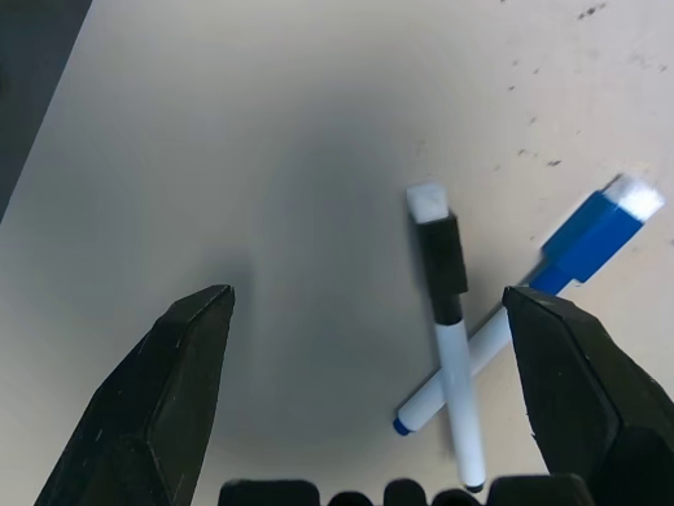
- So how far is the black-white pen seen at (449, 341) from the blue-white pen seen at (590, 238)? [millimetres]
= 52
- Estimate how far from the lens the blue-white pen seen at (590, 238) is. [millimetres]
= 148
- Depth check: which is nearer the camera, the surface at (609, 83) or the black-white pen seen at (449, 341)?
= surface at (609, 83)
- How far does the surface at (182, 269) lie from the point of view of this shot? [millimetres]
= 158
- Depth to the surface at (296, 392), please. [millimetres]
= 184
